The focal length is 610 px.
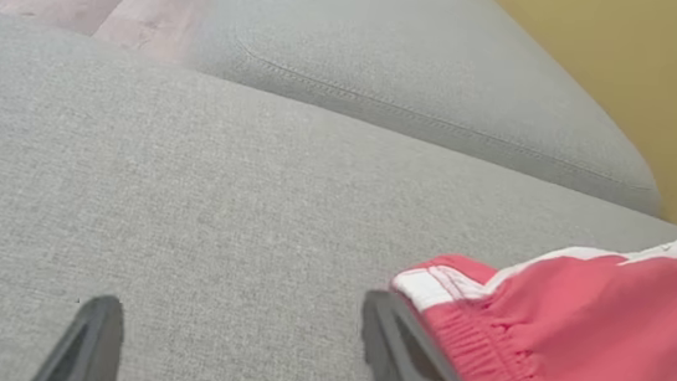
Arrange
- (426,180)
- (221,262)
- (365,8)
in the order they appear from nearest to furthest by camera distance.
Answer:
(221,262) → (426,180) → (365,8)

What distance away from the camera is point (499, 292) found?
0.724 feet

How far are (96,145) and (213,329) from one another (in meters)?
0.132

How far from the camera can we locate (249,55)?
64.0cm

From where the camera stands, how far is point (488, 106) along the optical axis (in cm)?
71.4

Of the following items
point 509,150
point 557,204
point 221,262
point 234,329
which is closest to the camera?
point 234,329

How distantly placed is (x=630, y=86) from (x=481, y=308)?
0.861 m

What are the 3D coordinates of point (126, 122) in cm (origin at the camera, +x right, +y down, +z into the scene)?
(-11.8, -3.9, 33.1)

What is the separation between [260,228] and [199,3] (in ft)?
5.510

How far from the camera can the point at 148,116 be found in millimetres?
347

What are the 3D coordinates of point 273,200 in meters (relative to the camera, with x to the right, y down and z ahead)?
(-0.034, 0.005, 0.314)

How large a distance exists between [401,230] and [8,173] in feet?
0.654

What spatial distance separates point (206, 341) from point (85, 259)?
60mm

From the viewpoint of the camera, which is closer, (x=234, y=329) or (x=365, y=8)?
(x=234, y=329)

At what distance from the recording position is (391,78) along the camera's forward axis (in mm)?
678

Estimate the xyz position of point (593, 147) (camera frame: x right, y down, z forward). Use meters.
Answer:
(0.285, -0.047, 0.751)

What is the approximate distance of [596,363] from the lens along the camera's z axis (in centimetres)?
22.0

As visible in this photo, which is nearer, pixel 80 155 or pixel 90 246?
pixel 90 246

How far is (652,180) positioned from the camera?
0.782m

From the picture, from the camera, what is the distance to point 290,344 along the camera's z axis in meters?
0.233

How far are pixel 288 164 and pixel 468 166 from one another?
0.168 metres

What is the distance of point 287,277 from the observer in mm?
266

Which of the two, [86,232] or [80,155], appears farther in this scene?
[80,155]
